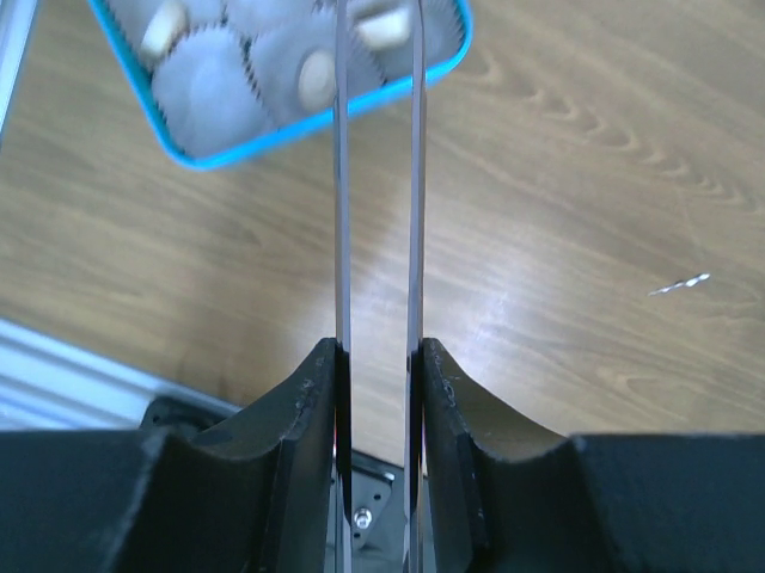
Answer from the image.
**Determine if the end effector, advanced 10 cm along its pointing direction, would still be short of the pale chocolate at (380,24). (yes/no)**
Yes

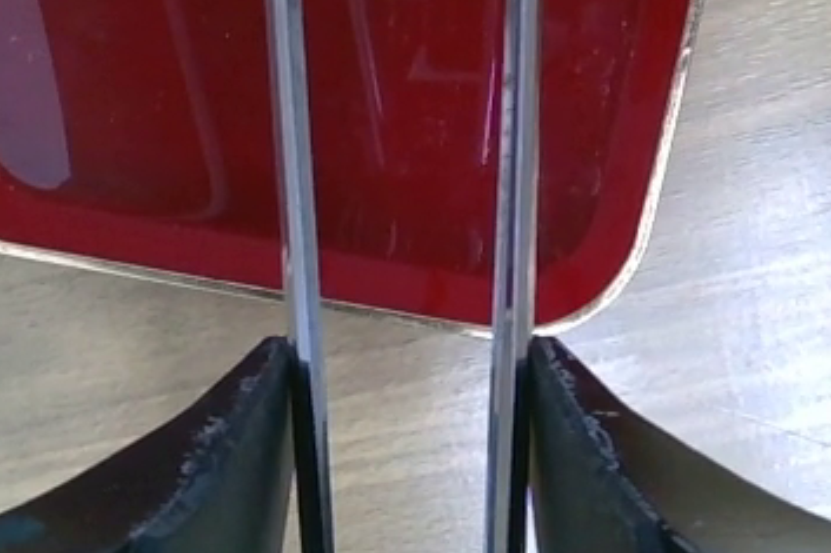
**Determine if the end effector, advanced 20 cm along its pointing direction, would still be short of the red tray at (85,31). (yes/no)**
No

